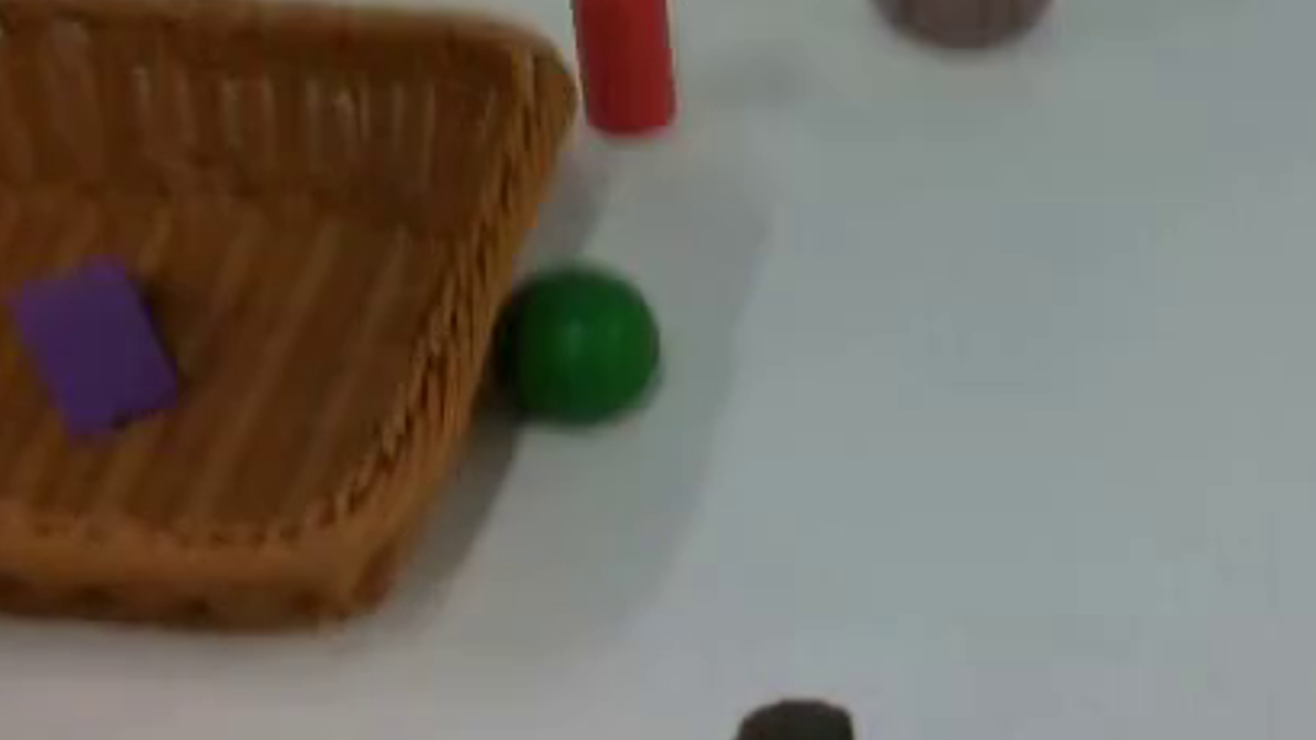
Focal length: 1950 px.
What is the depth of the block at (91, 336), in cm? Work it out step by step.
Actual size ≈ 4.3 cm
Edge pixels: (65, 270), (126, 423)
Size in the image = √((126 - 65)² + (423 - 270)²) = 165 px
Distance from the camera = focal length × actual size / size in the image = 1950 × 4.3 / 165 = 50.8 cm
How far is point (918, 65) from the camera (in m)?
0.656
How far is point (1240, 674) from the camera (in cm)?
47.8
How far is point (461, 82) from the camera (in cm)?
55.8
